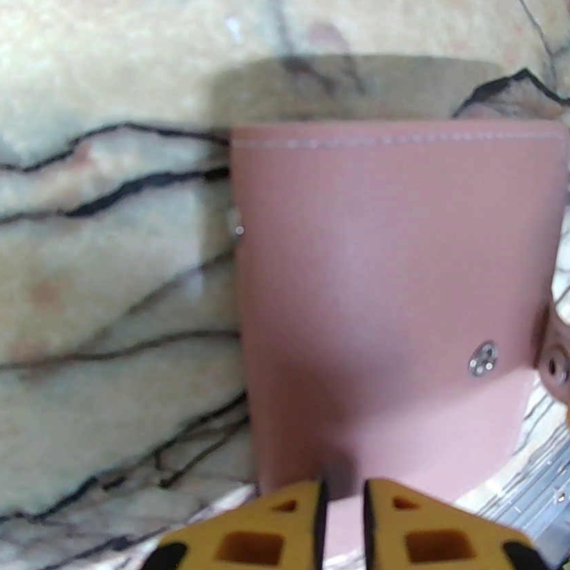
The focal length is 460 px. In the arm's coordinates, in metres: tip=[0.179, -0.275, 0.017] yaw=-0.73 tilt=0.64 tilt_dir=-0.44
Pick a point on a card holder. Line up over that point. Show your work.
Card holder: at (387, 261)
Where the gripper would land: (321, 480)
Offset right in the picture ≈ 0.007 m
Offset up in the picture ≈ 0.051 m
Picture right, in the arm's axes = (cos(yaw), sin(yaw)) = (cos(-0.73), sin(-0.73)) = (0.745, -0.667)
Picture up, in the arm's axes = (-sin(yaw), cos(yaw)) = (0.667, 0.745)
Move = offset right × picture right + offset up × picture up = 0.007 × (0.745, -0.667) + 0.051 × (0.667, 0.745) = (0.039, 0.033) m
Goal = tip + move = (0.179, -0.275) + (0.039, 0.033) = (0.218, -0.242) m
Distance to move = √(0.039² + 0.033²) = 0.051 m
Already lined up (within 0.02 m)? 0.051 ≥ 0.02, so no
